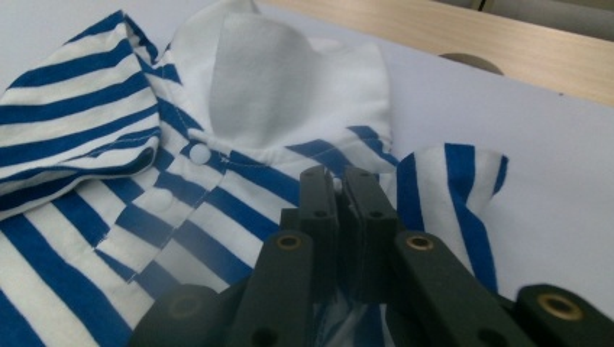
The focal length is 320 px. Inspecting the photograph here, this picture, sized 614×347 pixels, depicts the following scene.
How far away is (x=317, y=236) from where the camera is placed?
72 mm

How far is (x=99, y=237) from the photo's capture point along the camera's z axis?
118 millimetres

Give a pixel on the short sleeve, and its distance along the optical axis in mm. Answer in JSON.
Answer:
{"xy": [451, 190], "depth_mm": 91}

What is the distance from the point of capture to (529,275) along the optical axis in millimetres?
104

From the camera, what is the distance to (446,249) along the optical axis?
64mm

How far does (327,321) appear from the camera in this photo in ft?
0.27

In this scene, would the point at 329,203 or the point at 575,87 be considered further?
the point at 575,87

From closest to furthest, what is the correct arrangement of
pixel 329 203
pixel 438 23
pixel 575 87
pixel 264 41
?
pixel 329 203
pixel 264 41
pixel 575 87
pixel 438 23

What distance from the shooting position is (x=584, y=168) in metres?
0.13

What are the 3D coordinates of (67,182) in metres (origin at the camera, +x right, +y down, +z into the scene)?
(-0.099, 0.004, 0.130)

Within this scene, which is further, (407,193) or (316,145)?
(316,145)

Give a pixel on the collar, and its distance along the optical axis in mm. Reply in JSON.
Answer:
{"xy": [290, 80], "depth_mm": 126}

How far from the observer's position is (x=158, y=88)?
15.2cm

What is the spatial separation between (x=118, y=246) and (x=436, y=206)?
0.11 metres

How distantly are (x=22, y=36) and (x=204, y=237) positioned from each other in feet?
0.69

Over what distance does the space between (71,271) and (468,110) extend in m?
0.18

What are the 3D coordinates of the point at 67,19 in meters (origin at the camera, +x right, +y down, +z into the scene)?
(-0.168, -0.107, 0.219)

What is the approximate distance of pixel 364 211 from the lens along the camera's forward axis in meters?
0.07

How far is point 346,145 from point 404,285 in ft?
0.22
